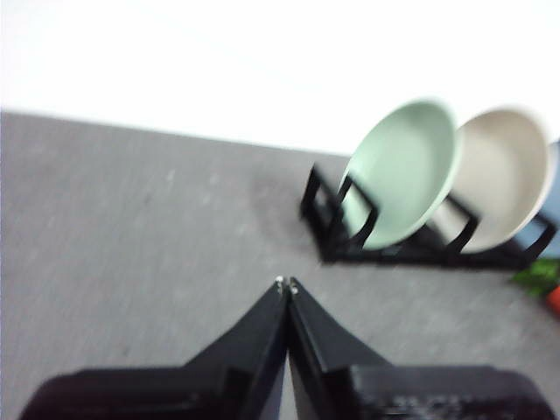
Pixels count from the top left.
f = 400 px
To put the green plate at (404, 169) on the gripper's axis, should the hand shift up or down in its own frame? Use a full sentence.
For pointing at the green plate at (404, 169), the required vertical shift in the gripper frame is down.
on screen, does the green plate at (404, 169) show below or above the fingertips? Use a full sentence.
In the image, the green plate at (404, 169) is above the fingertips.
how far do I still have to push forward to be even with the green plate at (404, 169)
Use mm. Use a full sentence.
Only counting the approach direction, the green plate at (404, 169) is forward of the fingertip plane by 402 mm.
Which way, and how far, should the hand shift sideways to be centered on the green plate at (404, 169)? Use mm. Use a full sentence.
The horizontal offset in the image from the tool tip to the green plate at (404, 169) is 158 mm to the right.
